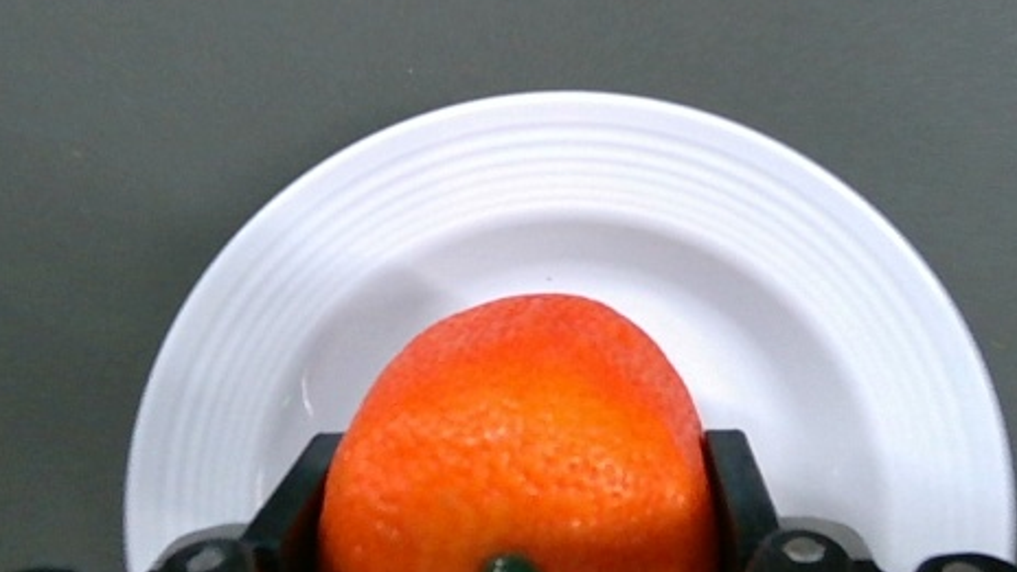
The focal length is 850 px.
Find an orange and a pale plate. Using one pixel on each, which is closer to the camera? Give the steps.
Orange: at (518, 520), depth: about 11.9 cm
Pale plate: at (814, 338), depth: about 22.6 cm
Depths: 11.9 < 22.6
Answer: orange
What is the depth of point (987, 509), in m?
0.220
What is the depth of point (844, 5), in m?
0.237
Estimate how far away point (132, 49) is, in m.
0.239
